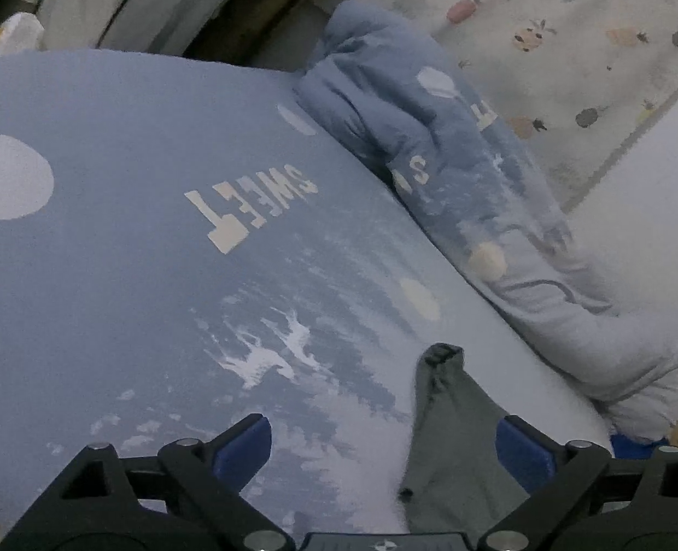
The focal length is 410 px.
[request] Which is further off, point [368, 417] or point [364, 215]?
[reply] point [364, 215]
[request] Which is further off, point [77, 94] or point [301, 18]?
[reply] point [301, 18]
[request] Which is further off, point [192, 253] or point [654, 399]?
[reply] point [654, 399]
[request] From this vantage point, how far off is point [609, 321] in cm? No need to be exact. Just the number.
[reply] 86
